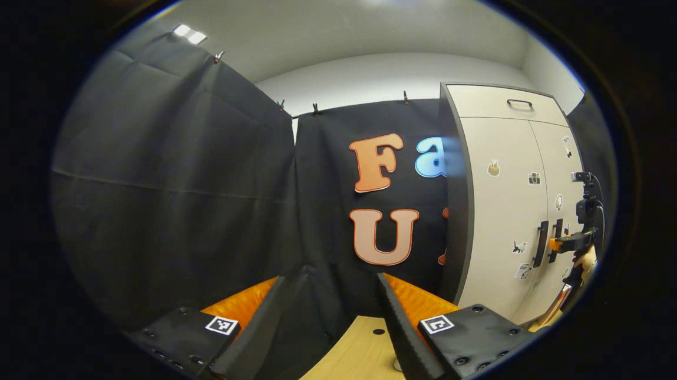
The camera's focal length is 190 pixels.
From where this photo was taken, how far away is point <457, 282>?
a. 24 centimetres
b. 65 centimetres
c. 39 centimetres
d. 14 centimetres
-> c.
How far does point <303, 272> lie from the point of view of this shot?
a. 92 centimetres
b. 145 centimetres
c. 229 centimetres
-> a.
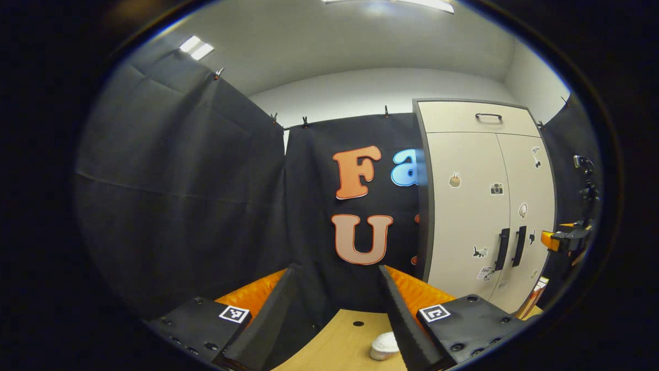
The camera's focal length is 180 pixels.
From where this photo was taken, how far away is point <353, 91>?
a. 101 centimetres
b. 176 centimetres
-> b.
How far does point <261, 220> lie from the point of view of this shot?
a. 46 centimetres
b. 83 centimetres
-> b.
